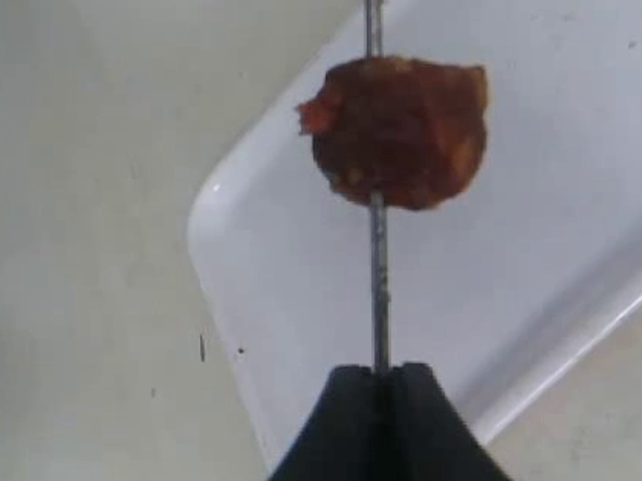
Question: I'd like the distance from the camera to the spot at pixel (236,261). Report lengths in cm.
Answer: 34 cm

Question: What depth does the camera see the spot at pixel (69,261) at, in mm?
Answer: 443 mm

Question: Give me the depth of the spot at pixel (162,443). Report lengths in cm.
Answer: 33 cm

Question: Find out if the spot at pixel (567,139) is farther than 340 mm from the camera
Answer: no

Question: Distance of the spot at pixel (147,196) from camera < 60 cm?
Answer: yes

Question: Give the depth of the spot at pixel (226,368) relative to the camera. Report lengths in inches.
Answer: 12 in

